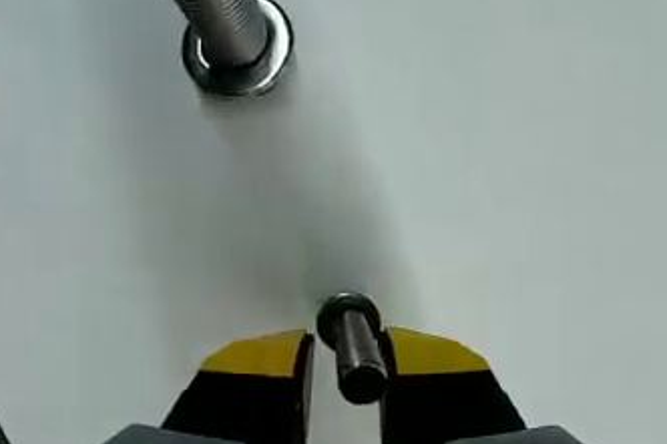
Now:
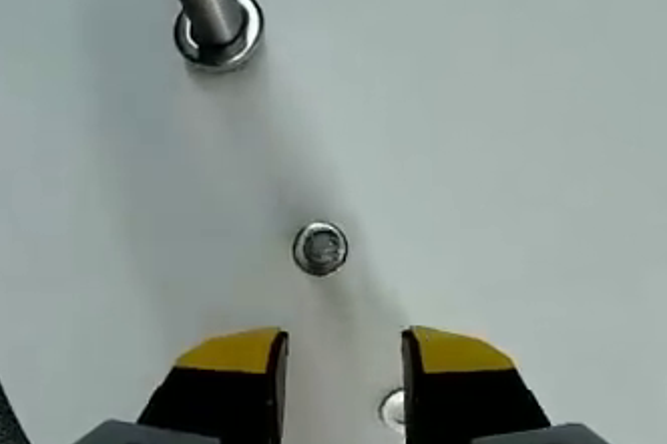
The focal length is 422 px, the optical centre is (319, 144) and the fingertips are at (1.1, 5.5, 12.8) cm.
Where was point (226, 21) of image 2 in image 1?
[245, 41]
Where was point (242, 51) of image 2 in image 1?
[265, 78]
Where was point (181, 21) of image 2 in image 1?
[190, 36]
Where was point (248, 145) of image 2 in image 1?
[270, 169]
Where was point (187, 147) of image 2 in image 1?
[199, 171]
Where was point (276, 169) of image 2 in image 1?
[304, 189]
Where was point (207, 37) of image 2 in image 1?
[222, 58]
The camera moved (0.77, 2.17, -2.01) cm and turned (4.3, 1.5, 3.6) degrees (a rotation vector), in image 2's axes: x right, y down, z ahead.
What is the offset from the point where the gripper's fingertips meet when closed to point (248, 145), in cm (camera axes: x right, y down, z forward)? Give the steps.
Same point in image 1: (270, 169)
Lens distortion: small
Corrected for the turn = (270, 169) rotated by (-4.3, -1.5, -3.6) degrees = (261, 205)
Shift in y = 205 - 145 = 60 px
Pixels from centre = 205 - 144 = 61 px
Depth = (focal length × move down - pixels from centre × move ahead) / shift = (422 × 2.17 - 61 × (-2.01)) / 60 = (915.74 - (-122.61)) / 60 = 1038.35 / 60 = 17.3 cm
Right of the camera = (x - centre x) × depth / focal length = (248 - 319) × 17.3 / 422 = -2.9 cm
Down from the camera = (y - centre y) × depth / focal length = (145 - 144) × 17.3 / 422 = 0.0 cm
Offset = (right, down, depth) - fingertips = (-2.9, 0.0, 17.3) - (1.1, 5.5, 12.8) = (-4.0, -5.5, 4.5) cm
If I closed now, would that point be between the fingertips? no
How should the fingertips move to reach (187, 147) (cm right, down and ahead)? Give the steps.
Same point in image 1: (199, 171)
Lens distortion: small
Corrected for the turn = (199, 171) rotated by (-4.3, -1.5, -3.6) degrees = (189, 211)
Shift in y = 211 - 147 = 64 px
Pixels from centre = 211 - 144 = 67 px
Depth = (focal length × move down - pixels from centre × move ahead) / shift = (422 × 2.17 - 67 × (-2.01)) / 64 = (915.74 - (-134.67)) / 64 = 1050.41 / 64 = 16.4 cm
Right of the camera ≈ -5.3 cm
Down from the camera ≈ 0.1 cm
Offset = (right, down, depth) - fingertips = (-5.3, 0.1, 16.4) - (1.1, 5.5, 12.8) = (-6.4, -5.4, 3.6) cm
If I closed now, would that point be between the fingertips? no
